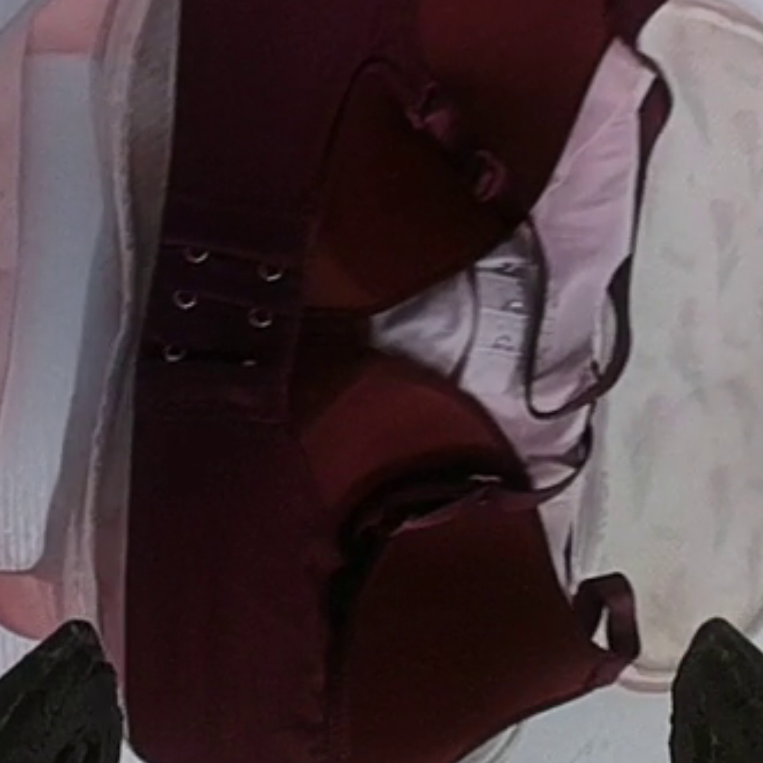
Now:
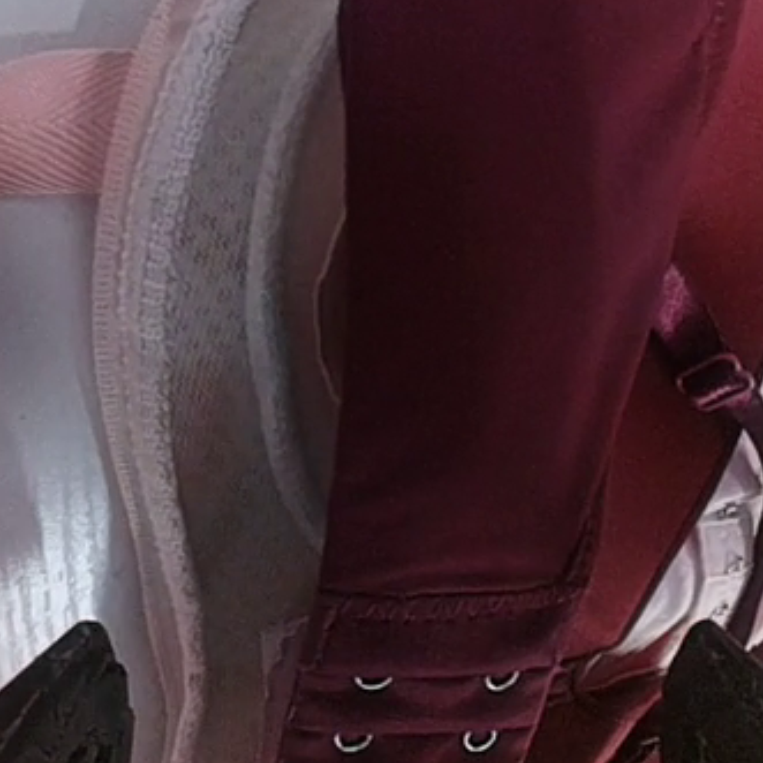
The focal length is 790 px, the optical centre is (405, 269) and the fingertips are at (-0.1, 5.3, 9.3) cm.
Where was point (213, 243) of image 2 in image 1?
[152, 60]
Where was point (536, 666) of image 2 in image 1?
[291, 265]
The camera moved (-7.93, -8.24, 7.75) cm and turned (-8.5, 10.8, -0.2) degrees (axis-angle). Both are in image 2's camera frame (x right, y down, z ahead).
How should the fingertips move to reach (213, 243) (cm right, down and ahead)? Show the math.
In image 1: (152, 60)
Lens distortion: too large to triangulate
Estimated depth ≈ 9.8 cm
Right of the camera = (x - centre x) × depth / focal length = (213 - 405) × 9.8 / 790 = -2.4 cm
Down from the camera = (y - centre y) × depth / focal length = (243 - 269) × 9.8 / 790 = -0.3 cm
From the fingertips = (right, down, depth) - fingertips = (-2.4, -0.3, 9.8) - (-0.1, 5.3, 9.3) = (-2.3, -5.6, 0.5) cm
If I closed now, would that point be between the fingertips? no
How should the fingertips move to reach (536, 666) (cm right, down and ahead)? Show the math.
In image 1: (291, 265)
Lens distortion: too large to triangulate
Estimated depth ≈ 9.8 cm
Right of the camera ≈ 1.8 cm
Down from the camera ≈ 5.4 cm
From the fingertips = (right, down, depth) - fingertips = (1.8, 5.4, 9.8) - (-0.1, 5.3, 9.3) = (1.9, 0.1, 0.5) cm
If I closed now, would that point be between the fingertips? yes
